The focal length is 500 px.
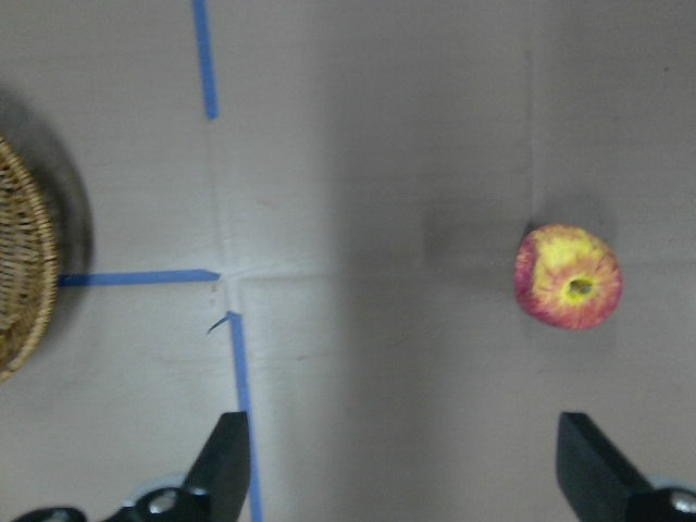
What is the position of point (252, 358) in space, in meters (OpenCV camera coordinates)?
(-0.087, 0.086, 0.438)

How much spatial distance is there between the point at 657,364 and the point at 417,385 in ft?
0.659

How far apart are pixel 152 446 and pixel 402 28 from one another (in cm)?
41.9

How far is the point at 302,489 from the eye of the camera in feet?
1.496

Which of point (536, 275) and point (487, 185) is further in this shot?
point (487, 185)

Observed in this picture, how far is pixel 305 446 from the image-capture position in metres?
0.448

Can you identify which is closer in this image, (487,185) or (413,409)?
(487,185)

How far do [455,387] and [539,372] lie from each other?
0.237 feet

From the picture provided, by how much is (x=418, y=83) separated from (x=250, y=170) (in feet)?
0.495

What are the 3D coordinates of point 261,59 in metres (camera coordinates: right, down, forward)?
(-0.072, -0.159, 0.397)

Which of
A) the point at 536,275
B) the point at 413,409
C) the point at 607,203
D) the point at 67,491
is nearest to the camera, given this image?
the point at 536,275

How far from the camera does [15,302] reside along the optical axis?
426mm

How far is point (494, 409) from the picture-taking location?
43.4 centimetres

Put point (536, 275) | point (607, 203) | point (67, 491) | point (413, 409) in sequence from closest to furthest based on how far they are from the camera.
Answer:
1. point (536, 275)
2. point (607, 203)
3. point (413, 409)
4. point (67, 491)

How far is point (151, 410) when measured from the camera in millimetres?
453

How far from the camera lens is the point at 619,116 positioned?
0.390 meters

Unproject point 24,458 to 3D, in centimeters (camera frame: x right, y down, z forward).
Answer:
(-30.7, 18.6, 46.8)

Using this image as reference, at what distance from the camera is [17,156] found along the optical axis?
0.413 meters

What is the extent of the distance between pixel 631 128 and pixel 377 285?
23.4 centimetres

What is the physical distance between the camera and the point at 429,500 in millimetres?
452

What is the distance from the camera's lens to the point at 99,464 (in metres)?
0.465

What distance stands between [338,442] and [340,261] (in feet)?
0.533

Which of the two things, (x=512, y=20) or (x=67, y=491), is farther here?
(x=67, y=491)
